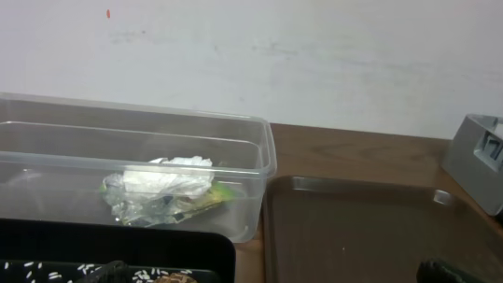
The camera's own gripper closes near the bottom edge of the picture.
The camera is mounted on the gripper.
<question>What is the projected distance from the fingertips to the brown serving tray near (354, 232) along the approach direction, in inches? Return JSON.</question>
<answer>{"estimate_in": 9}</answer>
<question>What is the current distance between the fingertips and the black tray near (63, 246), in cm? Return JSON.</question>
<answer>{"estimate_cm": 26}</answer>
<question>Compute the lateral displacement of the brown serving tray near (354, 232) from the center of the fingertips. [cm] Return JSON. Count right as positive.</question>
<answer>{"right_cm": 9}</answer>
